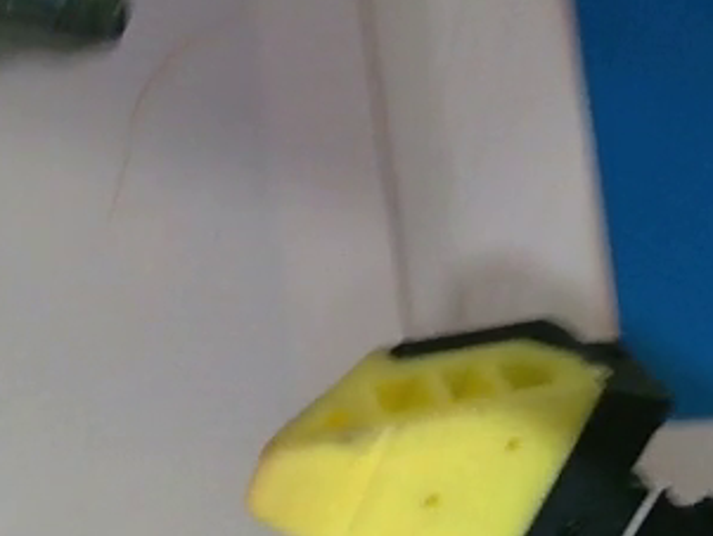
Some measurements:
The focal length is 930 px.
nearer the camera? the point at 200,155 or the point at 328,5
the point at 200,155
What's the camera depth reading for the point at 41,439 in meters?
0.283 m
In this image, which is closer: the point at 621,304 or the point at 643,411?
the point at 643,411
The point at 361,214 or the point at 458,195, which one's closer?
the point at 361,214
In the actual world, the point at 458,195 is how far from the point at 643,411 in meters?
0.535 m
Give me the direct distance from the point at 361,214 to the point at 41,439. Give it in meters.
0.327 m
